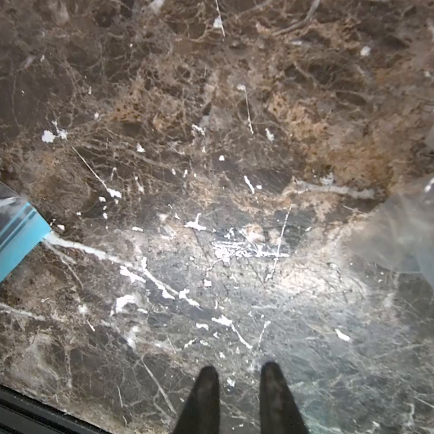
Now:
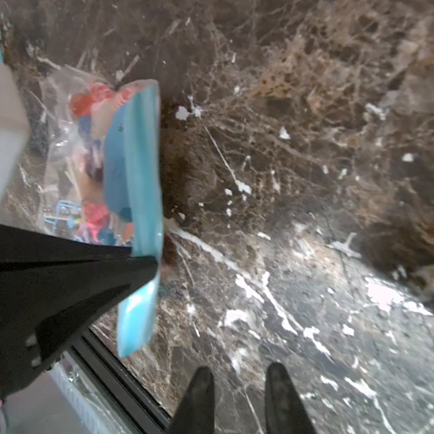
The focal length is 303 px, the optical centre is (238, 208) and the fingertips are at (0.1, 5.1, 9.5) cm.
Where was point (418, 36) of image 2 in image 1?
[213, 82]
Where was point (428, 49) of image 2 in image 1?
[220, 90]
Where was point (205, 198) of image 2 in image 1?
[81, 208]
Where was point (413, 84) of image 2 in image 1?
[216, 111]
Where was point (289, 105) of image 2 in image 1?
[140, 126]
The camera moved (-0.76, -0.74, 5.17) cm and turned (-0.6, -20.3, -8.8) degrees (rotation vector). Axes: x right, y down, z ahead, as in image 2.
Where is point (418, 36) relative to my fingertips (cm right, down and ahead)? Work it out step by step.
Same point in image 1: (213, 82)
Lens distortion: small
Corrected for the turn = (213, 82) rotated by (0.6, 20.3, 8.8) degrees = (344, 78)
Parallax in x = 344 - 418 = -74 px
Pixels from centre = 344 - 238 = 106 px
Depth = (focal length * move right - pixels from centre * move ahead) / parallax = (303 * (-0.76) - 106 * 5.17) / (-74) = (-230.28 - 548.02) / (-74) = -778.3 / (-74) = 10.5 cm
Right of the camera ~ 6.3 cm
Down from the camera ~ -5.6 cm
From the fingertips = (right, down, depth) - fingertips = (6.3, -5.6, 10.5) - (0.1, 5.1, 9.5) = (6.2, -10.7, 1.0) cm
Would the fingertips close on that exact spot? no
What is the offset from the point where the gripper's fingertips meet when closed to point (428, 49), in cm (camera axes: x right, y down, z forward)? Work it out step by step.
Same point in image 1: (220, 90)
Lens distortion: small
Corrected for the turn = (220, 90) rotated by (0.6, 20.3, 8.8) degrees = (350, 87)
Parallax in x = 350 - 428 = -78 px
Pixels from centre = 350 - 238 = 112 px
Depth = (focal length * move right - pixels from centre * move ahead) / parallax = (303 * (-0.76) - 112 * 5.17) / (-78) = (-230.28 - 579.04) / (-78) = -809.32 / (-78) = 10.4 cm
Right of the camera ~ 6.5 cm
Down from the camera ~ -5.1 cm
From the fingertips = (right, down, depth) - fingertips = (6.5, -5.1, 10.4) - (0.1, 5.1, 9.5) = (6.4, -10.2, 0.9) cm
Would the fingertips close on that exact spot? no
